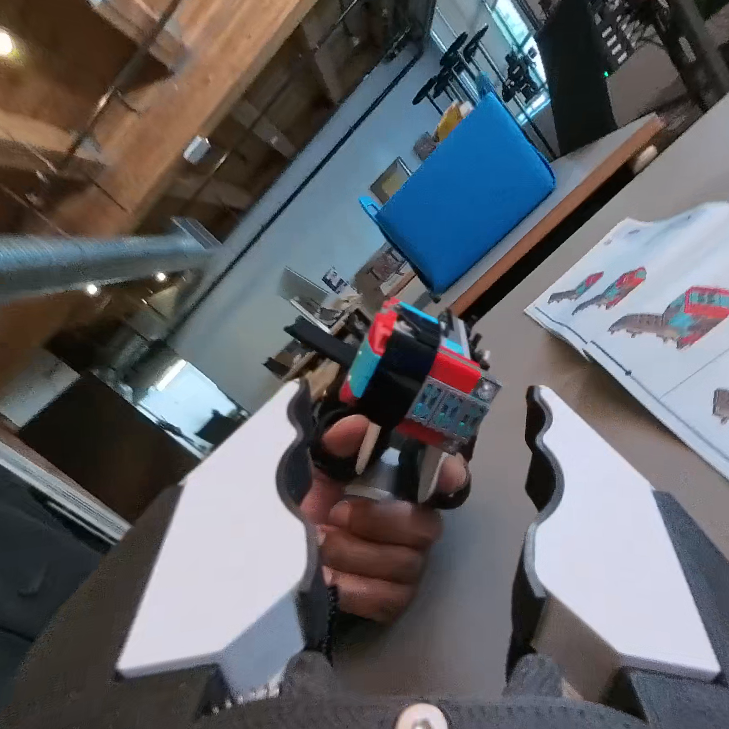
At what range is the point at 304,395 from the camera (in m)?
0.13

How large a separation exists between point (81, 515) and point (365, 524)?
5623mm

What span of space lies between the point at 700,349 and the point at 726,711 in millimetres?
209

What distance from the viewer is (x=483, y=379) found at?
0.15 m

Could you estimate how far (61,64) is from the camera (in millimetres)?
3953

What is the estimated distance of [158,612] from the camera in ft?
0.22

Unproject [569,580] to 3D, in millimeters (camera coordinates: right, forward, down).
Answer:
(34, 64, 35)

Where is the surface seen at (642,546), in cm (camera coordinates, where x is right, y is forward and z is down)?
(4.9, 6.9, 3.2)

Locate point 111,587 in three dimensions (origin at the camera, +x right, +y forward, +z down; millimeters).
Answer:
(-38, 71, 36)

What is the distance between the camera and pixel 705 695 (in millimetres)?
47

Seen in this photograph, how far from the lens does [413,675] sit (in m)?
0.20

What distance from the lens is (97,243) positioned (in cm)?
436.0

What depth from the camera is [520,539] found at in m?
0.21

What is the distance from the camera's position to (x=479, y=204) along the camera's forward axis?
3.767 feet
